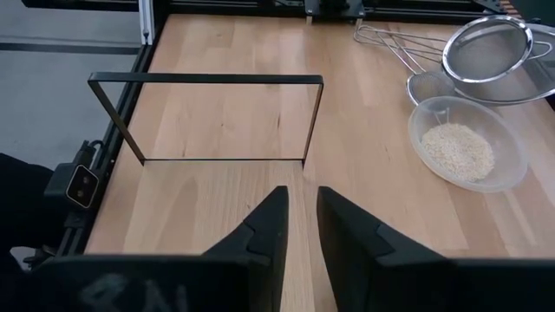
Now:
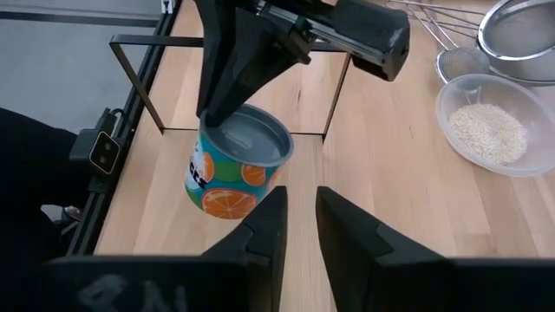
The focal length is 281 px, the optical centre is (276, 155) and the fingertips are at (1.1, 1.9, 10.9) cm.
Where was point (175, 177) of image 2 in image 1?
[158, 206]
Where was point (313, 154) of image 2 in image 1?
[294, 179]
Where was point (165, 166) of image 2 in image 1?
[146, 197]
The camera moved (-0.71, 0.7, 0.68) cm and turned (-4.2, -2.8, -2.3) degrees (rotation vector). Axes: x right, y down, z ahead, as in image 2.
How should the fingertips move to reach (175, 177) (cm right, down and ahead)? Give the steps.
Match in image 1: (158, 206)
Lens distortion: small
Without the rotation = (158, 206) rotated by (4.2, 2.8, 2.3) degrees = (173, 180)
Shift in y = 180 − 177 = 3 px, too small to triangulate
Estimated depth ≈ 31.6 cm
Right of the camera = (x − centre x) × depth ÷ focal length = (175 − 276) × 31.6 ÷ 281 = -11.4 cm
Down from the camera = (y − centre y) × depth ÷ focal length = (177 − 155) × 31.6 ÷ 281 = 2.5 cm
Offset = (right, down, depth) − fingertips = (-11.4, 2.5, 31.6) − (1.1, 1.9, 10.9) = (-12.5, 0.6, 20.7) cm
Is that point where the fingertips would close? no
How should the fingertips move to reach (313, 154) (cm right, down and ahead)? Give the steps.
Match in image 1: (294, 179)
Lens distortion: small
Without the rotation = (294, 179) rotated by (4.2, 2.8, 2.3) degrees = (307, 159)
Shift in x = 307 − 313 = -6 px, too small to triangulate
Estimated depth ≈ 33.6 cm
Right of the camera = (x − centre x) × depth ÷ focal length = (313 − 276) × 33.6 ÷ 281 = 4.4 cm
Down from the camera = (y − centre y) × depth ÷ focal length = (154 − 155) × 33.6 ÷ 281 = -0.1 cm
Offset = (right, down, depth) − fingertips = (4.4, -0.1, 33.6) − (1.1, 1.9, 10.9) = (3.3, -2.0, 22.7) cm
Is that point where the fingertips would close? no
